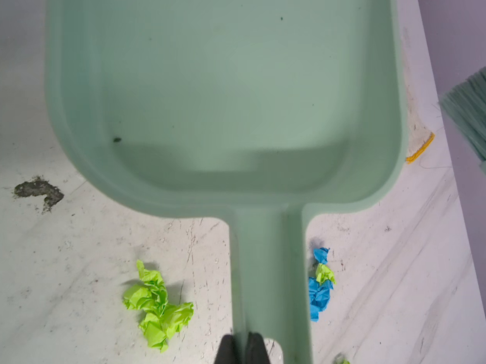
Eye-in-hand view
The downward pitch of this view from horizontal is 64 deg.
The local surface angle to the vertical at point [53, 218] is 90 deg.
